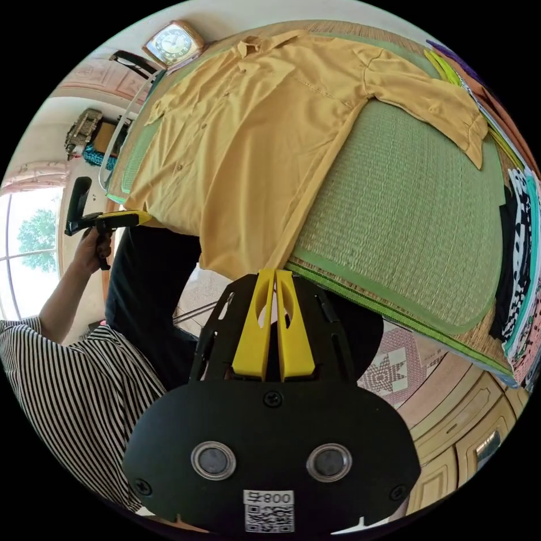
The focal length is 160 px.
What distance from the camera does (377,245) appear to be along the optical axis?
14.4 centimetres

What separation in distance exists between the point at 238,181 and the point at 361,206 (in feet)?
0.532

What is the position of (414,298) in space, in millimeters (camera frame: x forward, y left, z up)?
(132, -159, -30)

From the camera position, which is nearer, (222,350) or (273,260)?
(222,350)

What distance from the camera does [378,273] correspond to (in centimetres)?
14.6

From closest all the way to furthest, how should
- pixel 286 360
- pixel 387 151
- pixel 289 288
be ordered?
pixel 286 360
pixel 289 288
pixel 387 151

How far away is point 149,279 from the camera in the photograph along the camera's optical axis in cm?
28.6

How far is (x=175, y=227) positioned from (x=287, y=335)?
1.018 feet

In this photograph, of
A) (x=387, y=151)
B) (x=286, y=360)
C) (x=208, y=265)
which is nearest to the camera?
(x=286, y=360)

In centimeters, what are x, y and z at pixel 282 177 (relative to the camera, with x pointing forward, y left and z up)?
(18.1, -1.5, 11.6)

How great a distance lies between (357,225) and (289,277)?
106 mm

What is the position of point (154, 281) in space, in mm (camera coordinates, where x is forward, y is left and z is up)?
(291, 246, -22)

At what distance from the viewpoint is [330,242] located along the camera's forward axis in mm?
167

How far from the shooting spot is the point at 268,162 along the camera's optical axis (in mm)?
186

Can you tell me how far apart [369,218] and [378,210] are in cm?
1.5

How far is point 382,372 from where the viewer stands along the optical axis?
552mm

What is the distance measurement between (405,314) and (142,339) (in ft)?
1.389

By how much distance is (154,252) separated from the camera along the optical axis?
0.304 meters

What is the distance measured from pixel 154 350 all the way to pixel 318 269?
1.031 feet

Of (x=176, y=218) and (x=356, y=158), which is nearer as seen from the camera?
(x=356, y=158)

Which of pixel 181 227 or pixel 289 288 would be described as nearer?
pixel 289 288

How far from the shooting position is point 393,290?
14.1cm

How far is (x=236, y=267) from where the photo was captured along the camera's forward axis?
0.718ft
